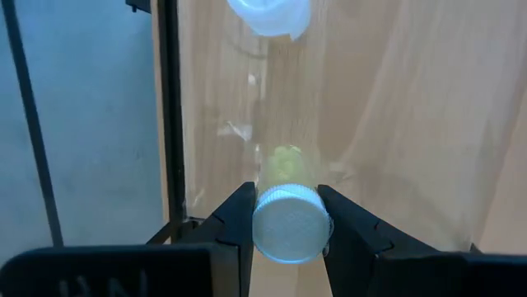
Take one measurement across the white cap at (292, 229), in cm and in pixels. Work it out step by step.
Physical span ≈ 2.6 cm
Edges: (292, 184), (292, 263)
Span in pixels = 263 − 184 = 79 px
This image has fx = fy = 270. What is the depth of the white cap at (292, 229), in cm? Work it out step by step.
Distance from the camera = focal length × physical span ÷ span in pixels = 270 × 2.6 ÷ 79 = 8.9 cm
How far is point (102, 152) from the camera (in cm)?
110.0
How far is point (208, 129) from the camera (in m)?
0.18
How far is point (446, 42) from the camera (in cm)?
14.4
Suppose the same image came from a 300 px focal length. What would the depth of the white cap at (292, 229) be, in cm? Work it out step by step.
Distance from the camera = focal length × physical span ÷ span in pixels = 300 × 2.6 ÷ 79 = 9.9 cm
